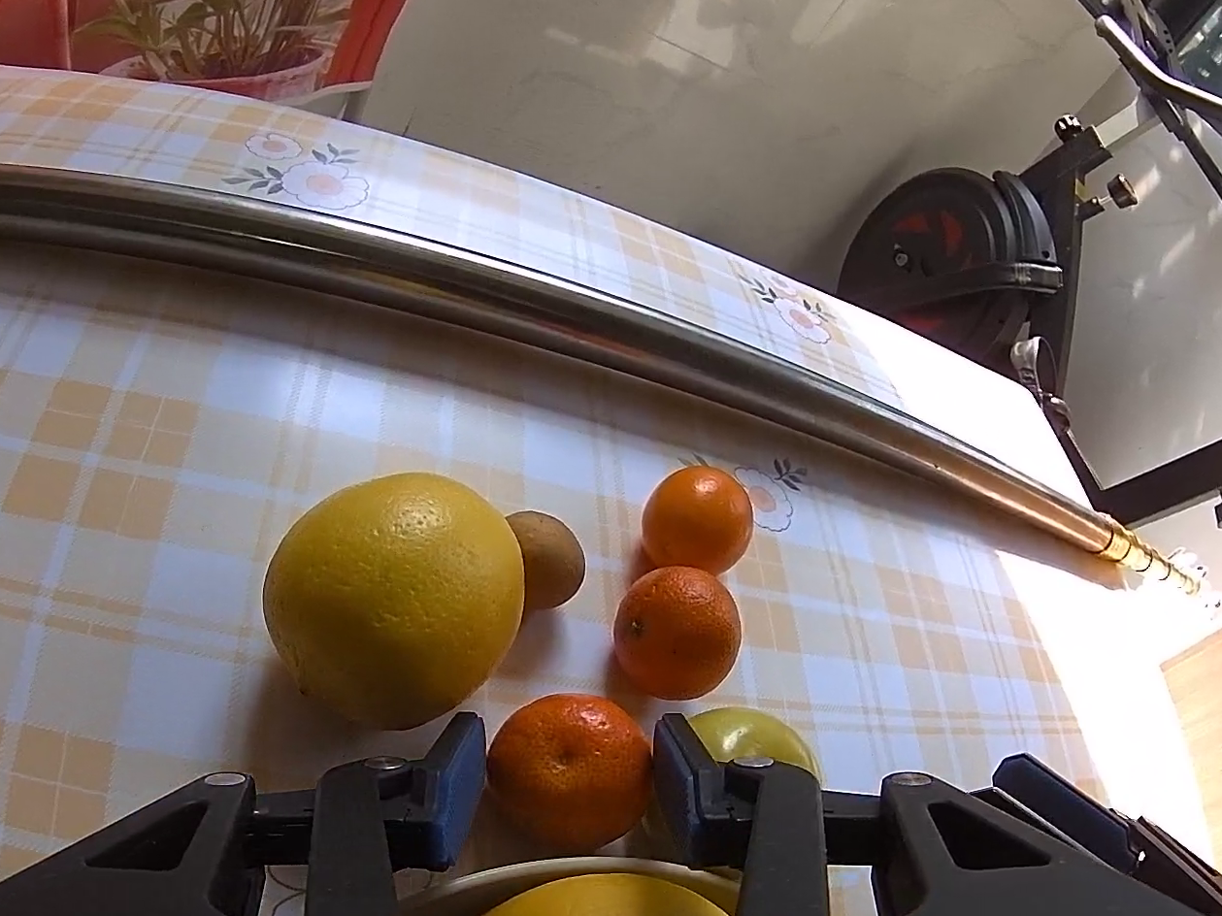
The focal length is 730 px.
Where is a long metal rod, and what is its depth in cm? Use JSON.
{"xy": [178, 224], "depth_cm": 20.1}
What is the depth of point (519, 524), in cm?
19.5
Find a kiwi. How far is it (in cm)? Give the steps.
Location: (549, 548)
Edges: (540, 512), (559, 604)
Apparent size = √((559 - 540)² + (604 - 512)²) = 94 px
Actual size ≈ 2.6 cm
Depth = focal length × actual size / apparent size = 730 × 2.6 / 94 = 20.2 cm
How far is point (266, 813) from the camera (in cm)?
9.2
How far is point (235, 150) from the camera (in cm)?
26.4
